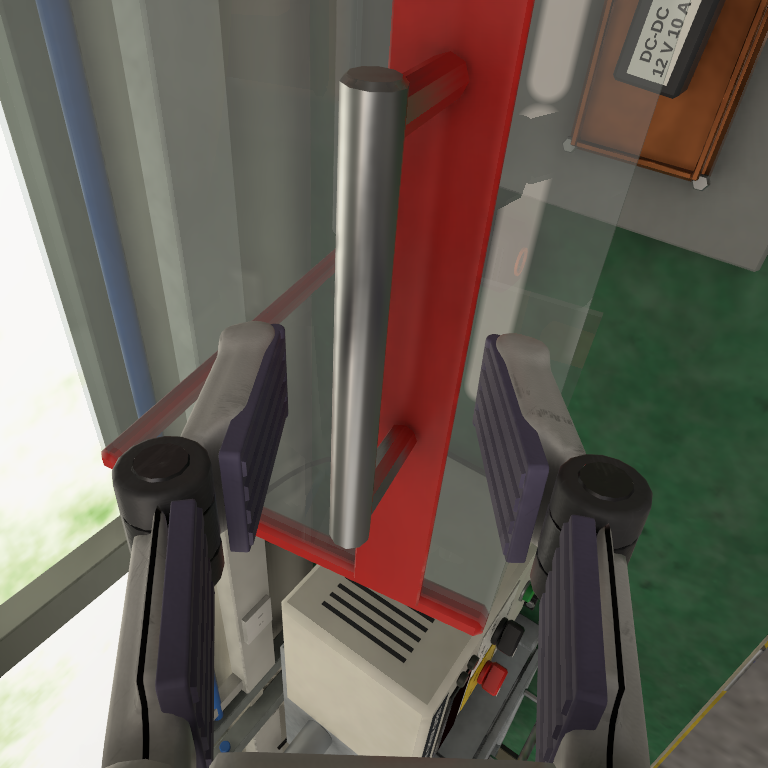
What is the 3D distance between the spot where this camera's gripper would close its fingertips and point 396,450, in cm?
6.5

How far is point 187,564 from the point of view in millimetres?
86

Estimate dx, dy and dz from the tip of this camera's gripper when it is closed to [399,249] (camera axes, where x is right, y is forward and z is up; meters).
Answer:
(0.004, 0.035, 0.041)

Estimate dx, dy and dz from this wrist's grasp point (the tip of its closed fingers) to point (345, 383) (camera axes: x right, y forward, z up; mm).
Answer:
(-8, 9, 6)

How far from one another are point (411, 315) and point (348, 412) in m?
0.044

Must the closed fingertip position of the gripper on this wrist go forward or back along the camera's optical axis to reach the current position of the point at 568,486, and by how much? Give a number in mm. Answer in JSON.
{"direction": "back", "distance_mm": 36}

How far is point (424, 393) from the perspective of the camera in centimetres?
19.7

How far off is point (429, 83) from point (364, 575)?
0.668 ft

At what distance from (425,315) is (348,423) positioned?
44 mm

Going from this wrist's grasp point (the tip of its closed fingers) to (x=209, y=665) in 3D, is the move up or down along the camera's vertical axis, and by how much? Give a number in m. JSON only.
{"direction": "down", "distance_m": 0.034}

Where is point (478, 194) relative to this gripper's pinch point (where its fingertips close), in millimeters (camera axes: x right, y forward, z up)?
(23, 16, 50)

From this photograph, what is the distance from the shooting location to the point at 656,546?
77.7 centimetres

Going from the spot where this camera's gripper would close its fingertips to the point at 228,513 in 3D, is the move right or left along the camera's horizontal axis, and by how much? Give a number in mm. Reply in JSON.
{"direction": "left", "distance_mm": 27}

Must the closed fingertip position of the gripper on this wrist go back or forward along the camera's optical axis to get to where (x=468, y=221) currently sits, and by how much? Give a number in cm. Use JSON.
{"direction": "forward", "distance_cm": 2.1}

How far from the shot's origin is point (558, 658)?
86 millimetres

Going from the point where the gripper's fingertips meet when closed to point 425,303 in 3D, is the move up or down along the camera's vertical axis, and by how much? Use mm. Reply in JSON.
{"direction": "up", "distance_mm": 28}

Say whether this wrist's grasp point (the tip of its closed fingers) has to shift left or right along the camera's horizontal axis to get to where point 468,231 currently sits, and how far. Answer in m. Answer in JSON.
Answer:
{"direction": "right", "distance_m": 0.021}

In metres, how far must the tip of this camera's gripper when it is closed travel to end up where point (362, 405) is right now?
0.013

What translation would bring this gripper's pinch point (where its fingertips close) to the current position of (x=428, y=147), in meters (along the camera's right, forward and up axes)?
(0.011, 0.015, 0.061)

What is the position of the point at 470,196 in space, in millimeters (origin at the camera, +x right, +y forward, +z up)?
(21, 154, 45)
